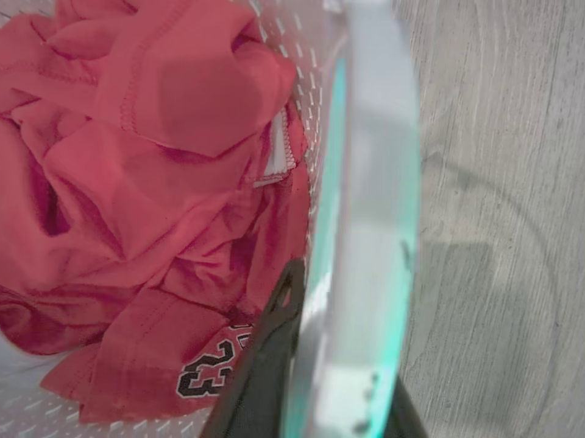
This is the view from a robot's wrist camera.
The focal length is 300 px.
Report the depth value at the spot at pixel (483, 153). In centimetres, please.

Approximately 21 centimetres.

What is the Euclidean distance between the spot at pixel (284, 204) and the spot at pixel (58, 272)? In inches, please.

Approximately 5 inches.

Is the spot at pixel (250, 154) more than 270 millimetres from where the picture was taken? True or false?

False.

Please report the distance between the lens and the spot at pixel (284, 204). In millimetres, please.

Approximately 190 millimetres.

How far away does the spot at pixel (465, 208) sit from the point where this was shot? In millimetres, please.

Approximately 213 millimetres.

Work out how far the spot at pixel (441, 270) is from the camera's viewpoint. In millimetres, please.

Approximately 218 millimetres.

